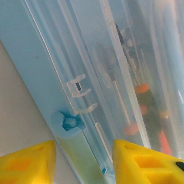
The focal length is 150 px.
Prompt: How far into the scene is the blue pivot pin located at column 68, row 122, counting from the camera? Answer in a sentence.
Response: I'd say 91 mm.

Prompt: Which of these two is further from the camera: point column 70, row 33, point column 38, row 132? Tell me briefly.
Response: Point column 38, row 132, by depth.

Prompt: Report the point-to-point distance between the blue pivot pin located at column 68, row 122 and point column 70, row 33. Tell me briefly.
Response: Around 52 mm, point to point.

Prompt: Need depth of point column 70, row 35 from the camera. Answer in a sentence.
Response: It's roughly 82 mm from the lens.

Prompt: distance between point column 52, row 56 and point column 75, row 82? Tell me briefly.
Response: About 19 mm, straight-line.

